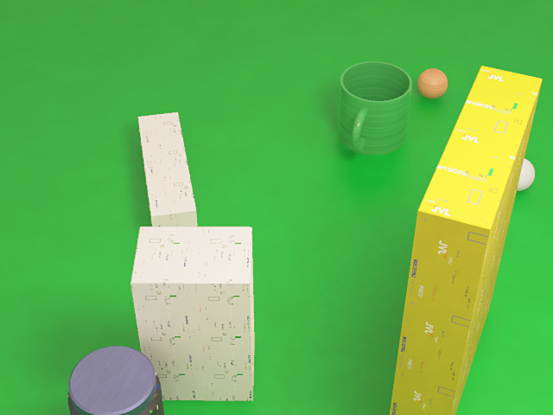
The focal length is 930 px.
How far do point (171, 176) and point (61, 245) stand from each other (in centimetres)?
14.6

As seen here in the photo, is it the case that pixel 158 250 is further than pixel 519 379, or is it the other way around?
pixel 519 379

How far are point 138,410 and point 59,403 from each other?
0.483ft

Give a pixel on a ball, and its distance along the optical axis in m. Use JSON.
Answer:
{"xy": [432, 83], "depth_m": 1.224}

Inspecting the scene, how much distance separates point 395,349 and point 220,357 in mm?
192

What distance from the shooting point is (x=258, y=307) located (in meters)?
0.978

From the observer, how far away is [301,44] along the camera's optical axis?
135.1 centimetres

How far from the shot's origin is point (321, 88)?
4.167ft

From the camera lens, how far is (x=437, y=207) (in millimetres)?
666

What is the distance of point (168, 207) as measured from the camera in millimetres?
1037

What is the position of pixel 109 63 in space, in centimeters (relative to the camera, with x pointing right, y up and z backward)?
(-23.5, 20.2, -131.5)

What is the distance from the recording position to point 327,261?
1.028 meters

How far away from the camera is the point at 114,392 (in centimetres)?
77.9

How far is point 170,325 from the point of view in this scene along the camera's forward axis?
816 millimetres

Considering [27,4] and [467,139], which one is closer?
[467,139]

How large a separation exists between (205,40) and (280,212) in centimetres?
38.5

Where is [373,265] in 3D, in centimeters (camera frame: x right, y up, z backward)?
(10.6, -6.4, -102.3)

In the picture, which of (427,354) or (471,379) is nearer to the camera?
(427,354)
